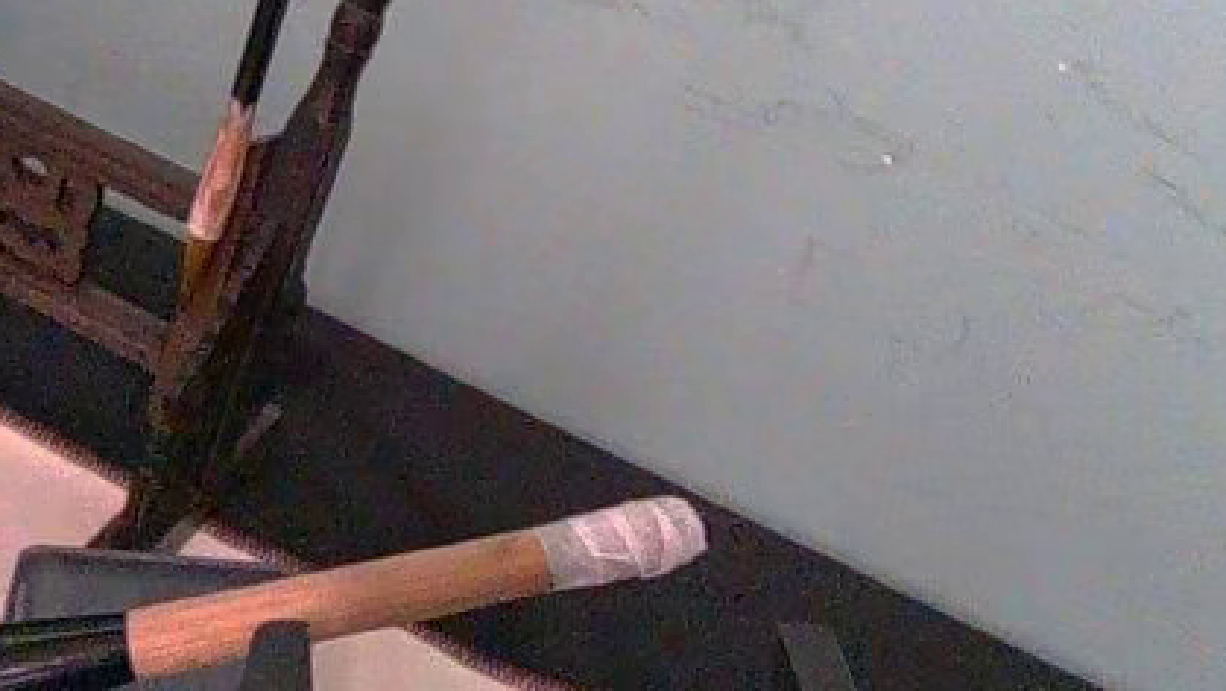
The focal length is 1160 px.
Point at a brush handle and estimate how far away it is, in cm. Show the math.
Pixel: (636, 540)
Endpoints: (127, 644), (700, 526)
Size in the image = √((700 - 127)² + (644 - 526)²) = 585 px
Physical size ≈ 11.3 cm
Distance from the camera = focal length · physical size / size in the image = 1160 · 11.3 / 585 = 22.4 cm
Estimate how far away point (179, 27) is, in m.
0.466
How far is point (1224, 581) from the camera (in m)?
0.427
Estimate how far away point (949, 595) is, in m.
0.460
